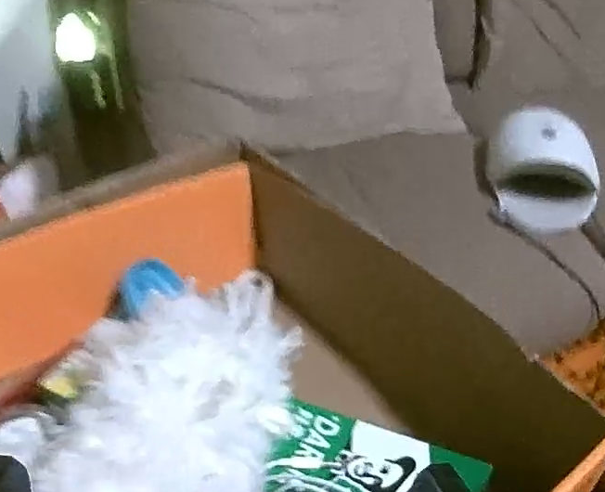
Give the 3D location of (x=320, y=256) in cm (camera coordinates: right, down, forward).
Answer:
(1.2, 0.7, 36.4)

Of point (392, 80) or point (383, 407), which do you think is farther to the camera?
point (392, 80)

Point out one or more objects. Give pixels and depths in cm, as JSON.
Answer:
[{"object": "green packet", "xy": [384, 464], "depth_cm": 24.0}, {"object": "duster", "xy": [161, 446], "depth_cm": 18.6}]

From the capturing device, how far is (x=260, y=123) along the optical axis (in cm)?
81.1

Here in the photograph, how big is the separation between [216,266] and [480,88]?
84.1 cm

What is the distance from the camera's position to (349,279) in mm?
342

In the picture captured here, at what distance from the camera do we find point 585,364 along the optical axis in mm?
891

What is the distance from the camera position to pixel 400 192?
77.9cm

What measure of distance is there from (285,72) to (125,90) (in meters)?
0.256

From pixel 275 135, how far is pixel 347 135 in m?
0.117

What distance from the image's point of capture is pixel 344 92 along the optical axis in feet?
2.794

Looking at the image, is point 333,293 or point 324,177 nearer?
point 333,293

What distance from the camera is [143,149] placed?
0.562 meters

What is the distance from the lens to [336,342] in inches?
14.53

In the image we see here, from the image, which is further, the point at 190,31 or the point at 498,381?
the point at 190,31

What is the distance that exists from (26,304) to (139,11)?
1.885 ft

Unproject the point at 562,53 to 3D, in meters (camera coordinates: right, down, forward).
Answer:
(0.549, -0.407, 1.060)

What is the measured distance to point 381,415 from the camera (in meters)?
0.321
